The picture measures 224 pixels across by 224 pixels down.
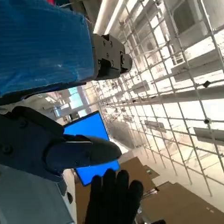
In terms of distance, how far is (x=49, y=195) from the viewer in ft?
3.47

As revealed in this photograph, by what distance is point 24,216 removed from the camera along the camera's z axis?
1.03 metres

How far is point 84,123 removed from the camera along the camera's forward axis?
54.66 inches

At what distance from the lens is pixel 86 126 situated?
1.39 m

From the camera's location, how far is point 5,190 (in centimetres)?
100.6

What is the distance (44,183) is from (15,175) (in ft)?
0.56

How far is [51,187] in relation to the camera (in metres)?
1.06

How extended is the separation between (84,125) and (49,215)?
0.64 meters

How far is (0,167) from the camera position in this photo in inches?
40.57

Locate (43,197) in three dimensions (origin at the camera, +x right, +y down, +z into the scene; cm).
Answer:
(-40.7, 50.8, 105.2)

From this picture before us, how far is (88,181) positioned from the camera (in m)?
1.48

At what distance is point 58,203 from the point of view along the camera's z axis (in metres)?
1.07

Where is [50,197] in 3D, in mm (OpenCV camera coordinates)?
(-367, 513, 1060)

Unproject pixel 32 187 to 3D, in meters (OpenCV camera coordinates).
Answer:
(-0.469, 0.442, 1.037)
